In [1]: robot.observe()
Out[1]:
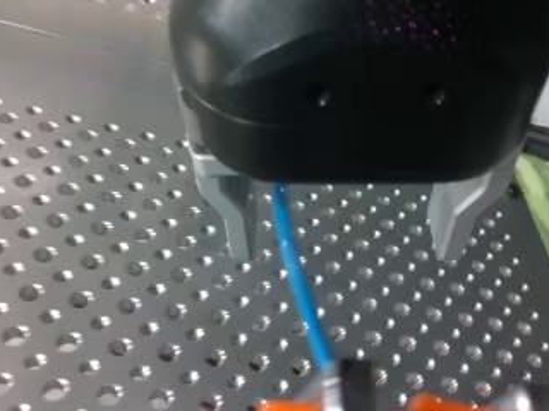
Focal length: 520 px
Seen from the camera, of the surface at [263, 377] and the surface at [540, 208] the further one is the surface at [540, 208].
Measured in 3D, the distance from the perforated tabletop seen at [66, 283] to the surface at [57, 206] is 4.3 centimetres.
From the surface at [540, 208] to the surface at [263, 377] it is 25.7 centimetres.
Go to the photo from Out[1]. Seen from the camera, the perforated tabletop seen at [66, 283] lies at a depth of 23.4 centimetres.
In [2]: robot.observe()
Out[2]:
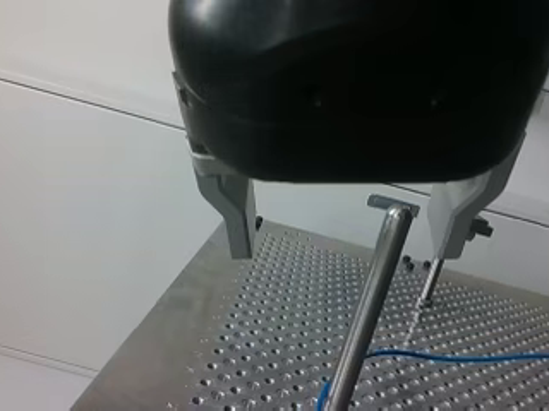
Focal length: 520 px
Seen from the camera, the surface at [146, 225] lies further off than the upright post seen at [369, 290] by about 100.8 centimetres.
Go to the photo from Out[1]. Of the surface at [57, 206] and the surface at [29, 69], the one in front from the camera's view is the surface at [57, 206].
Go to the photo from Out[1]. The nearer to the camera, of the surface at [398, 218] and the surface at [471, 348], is the surface at [471, 348].
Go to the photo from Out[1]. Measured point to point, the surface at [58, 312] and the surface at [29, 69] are 15.9 centimetres apart.
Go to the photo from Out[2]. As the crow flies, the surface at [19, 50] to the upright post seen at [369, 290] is 138.9 centimetres.
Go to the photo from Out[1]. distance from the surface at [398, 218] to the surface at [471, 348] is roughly 8.9 centimetres
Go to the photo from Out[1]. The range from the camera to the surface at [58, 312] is 22.5 centimetres.
